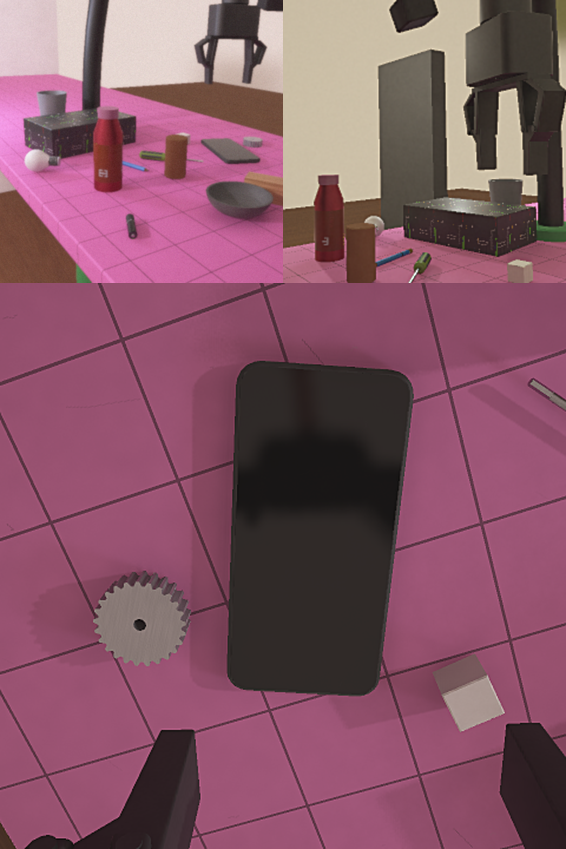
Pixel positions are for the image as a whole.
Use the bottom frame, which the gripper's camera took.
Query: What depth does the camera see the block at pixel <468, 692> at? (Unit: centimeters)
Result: 27.4 centimetres
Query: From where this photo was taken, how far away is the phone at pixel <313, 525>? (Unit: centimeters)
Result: 26.4 centimetres
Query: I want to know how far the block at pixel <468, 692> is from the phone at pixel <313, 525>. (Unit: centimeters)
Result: 9.9 centimetres
